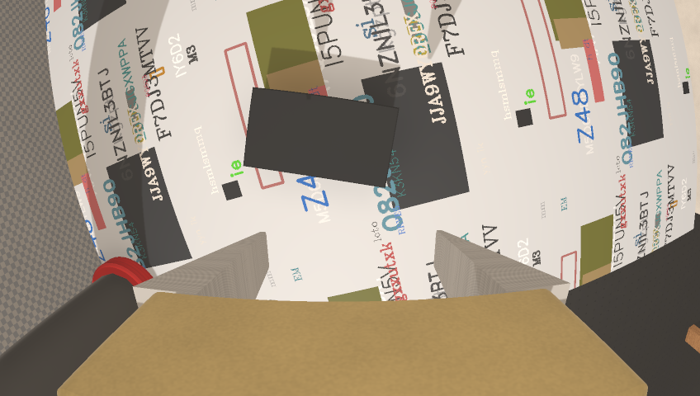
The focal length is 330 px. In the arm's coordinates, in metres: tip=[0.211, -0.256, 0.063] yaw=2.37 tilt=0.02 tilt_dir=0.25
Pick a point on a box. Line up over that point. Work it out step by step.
Box: at (320, 136)
Going straight down, the gripper lands at: (352, 190)
Error right in the image: about -0.021 m
Error up in the image: about 0.046 m
Image right, in the arm's axes = (cos(yaw), sin(yaw)) = (cos(2.37), sin(2.37)) = (-0.717, 0.697)
Image up, in the arm's axes = (-sin(yaw), cos(yaw)) = (-0.697, -0.717)
Move = error right * image right + error up * image up = -0.021 * (-0.717, 0.697) + 0.046 * (-0.697, -0.717) = (-0.017, -0.048) m
New position = tip + move = (0.211, -0.256) + (-0.017, -0.048) = (0.194, -0.304) m
Distance to move = sqrt((-0.017)^2 + (-0.048)^2) = 0.051 m
Lined up before the move (within 0.02 m)? 0.051 >= 0.02, so no
